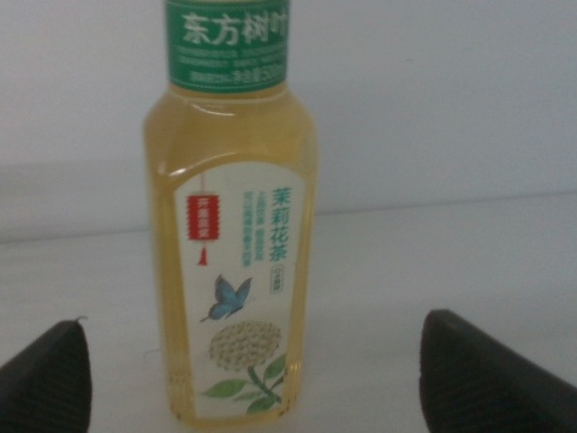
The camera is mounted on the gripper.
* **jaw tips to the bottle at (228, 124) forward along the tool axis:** 7 centimetres
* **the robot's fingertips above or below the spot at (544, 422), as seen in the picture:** above
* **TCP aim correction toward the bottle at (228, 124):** left: 1 centimetre, then up: 4 centimetres
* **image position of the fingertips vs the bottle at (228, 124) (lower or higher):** lower
